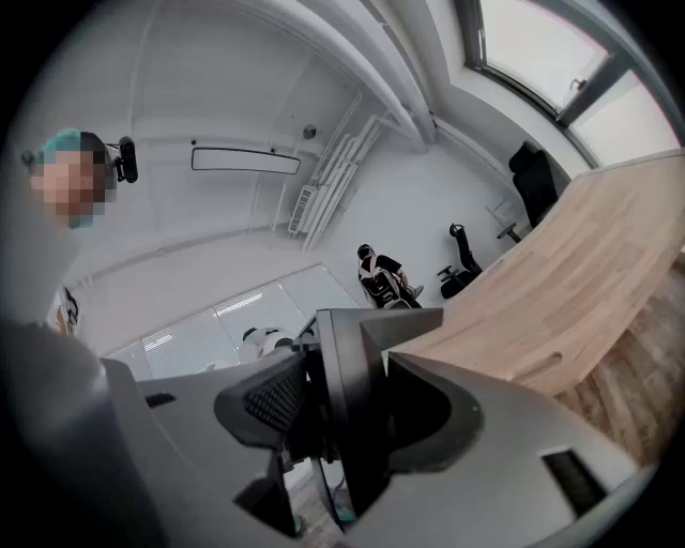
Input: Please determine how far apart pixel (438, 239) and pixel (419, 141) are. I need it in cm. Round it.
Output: That's roughly 138 cm.
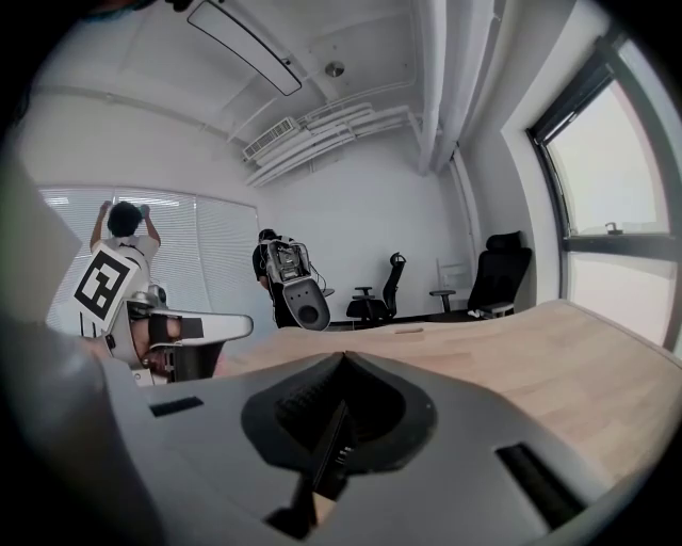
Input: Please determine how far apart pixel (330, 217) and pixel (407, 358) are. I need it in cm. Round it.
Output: That's roughly 231 cm.
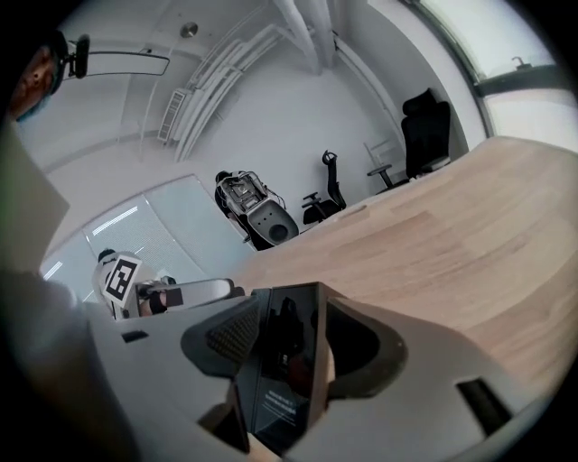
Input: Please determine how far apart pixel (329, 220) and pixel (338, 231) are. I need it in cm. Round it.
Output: That's roughly 12 cm.
